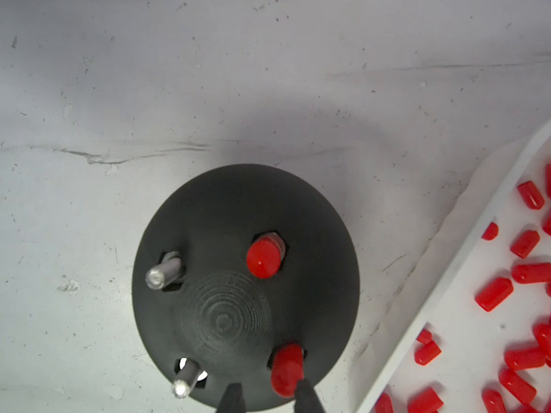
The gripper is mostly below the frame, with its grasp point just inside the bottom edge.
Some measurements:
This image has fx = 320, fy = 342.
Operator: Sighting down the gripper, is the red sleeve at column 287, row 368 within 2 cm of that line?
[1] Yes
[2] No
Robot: 1
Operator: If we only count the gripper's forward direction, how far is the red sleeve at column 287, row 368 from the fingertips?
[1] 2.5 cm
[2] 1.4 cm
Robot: 2
